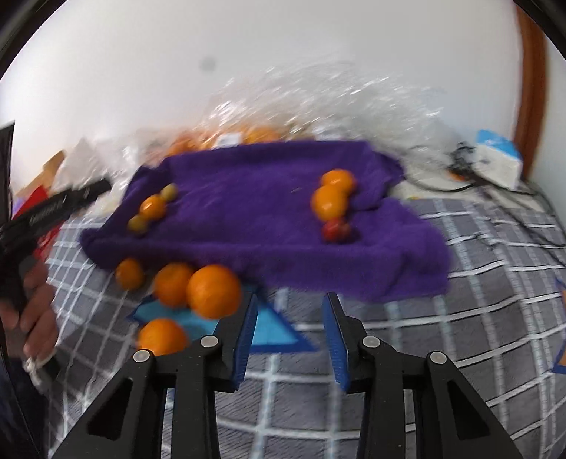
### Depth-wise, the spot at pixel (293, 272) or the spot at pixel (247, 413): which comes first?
The spot at pixel (247, 413)

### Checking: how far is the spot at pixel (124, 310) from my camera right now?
0.176 metres

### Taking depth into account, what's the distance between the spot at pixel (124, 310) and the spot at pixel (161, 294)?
0.065 metres

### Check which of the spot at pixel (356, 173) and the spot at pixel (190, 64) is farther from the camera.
The spot at pixel (190, 64)

